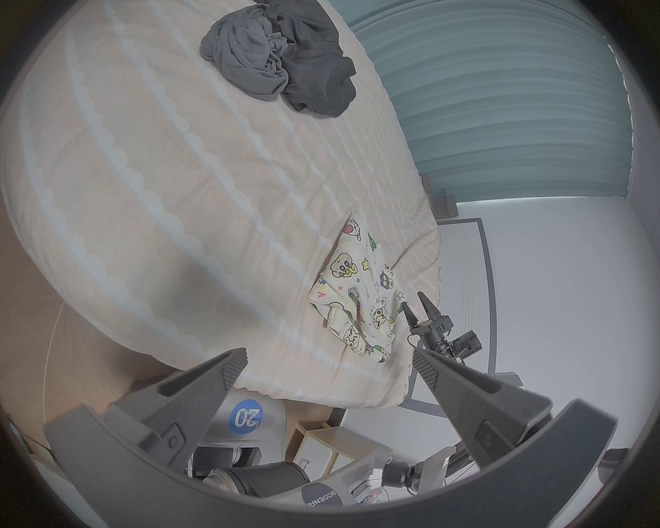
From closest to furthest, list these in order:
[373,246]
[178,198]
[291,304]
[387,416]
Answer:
1. [178,198]
2. [291,304]
3. [373,246]
4. [387,416]

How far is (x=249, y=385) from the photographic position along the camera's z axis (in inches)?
8.00

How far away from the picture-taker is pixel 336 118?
1.150 ft

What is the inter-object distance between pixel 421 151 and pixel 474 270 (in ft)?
3.555

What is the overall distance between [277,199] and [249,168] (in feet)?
0.182

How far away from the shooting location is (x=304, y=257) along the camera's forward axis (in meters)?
0.267

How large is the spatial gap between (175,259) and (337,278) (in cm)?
21.0

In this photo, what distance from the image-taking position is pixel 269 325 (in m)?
0.215

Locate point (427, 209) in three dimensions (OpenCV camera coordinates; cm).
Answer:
(64.1, -35.4, 104.6)

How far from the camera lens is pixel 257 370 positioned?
20.3 centimetres

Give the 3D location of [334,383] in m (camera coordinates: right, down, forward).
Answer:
(0.010, 0.243, 0.321)

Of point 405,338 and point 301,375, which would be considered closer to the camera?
point 301,375

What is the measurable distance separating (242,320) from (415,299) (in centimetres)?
71.0

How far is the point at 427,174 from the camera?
57.93 inches

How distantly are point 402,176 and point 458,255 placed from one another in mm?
820

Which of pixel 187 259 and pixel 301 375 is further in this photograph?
pixel 301 375

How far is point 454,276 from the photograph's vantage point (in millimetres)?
1087

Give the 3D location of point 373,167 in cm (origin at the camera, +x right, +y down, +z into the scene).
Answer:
(13.6, -29.4, 49.5)

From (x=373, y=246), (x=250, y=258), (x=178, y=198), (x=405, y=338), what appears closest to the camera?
(x=178, y=198)

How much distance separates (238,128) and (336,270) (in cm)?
24.3

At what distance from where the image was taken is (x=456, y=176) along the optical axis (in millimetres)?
1339

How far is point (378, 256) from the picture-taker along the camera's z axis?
0.409 m

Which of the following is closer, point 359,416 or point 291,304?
point 291,304
